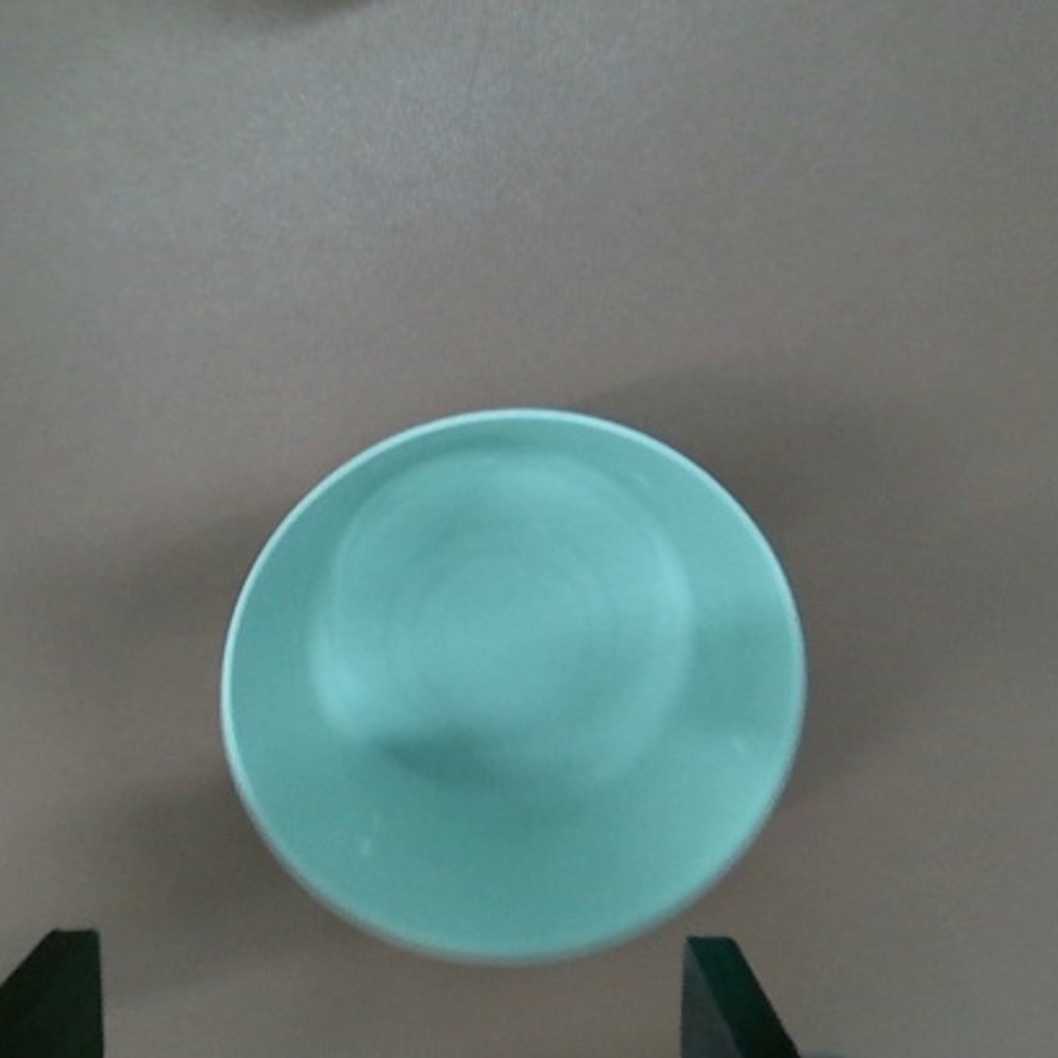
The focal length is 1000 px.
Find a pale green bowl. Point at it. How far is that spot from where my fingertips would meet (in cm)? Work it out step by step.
Where the fingertips would meet: at (396, 954), depth ≈ 16.4 cm
Pale green bowl: at (512, 661), depth ≈ 24.2 cm
Ahead = object depth - fingertip depth = 24.2 - 16.4 = 7.8 cm
Right of the fingertips ≈ 2.3 cm
Down from the fingertips ≈ -4.2 cm
Straight-line distance = √(ahead² + right² + down²) = √(7.8² + 2.3² + (-4.2)²) = 9.2 cm
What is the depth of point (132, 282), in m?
0.219
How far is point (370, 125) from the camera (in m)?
0.213
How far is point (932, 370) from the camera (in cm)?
23.1
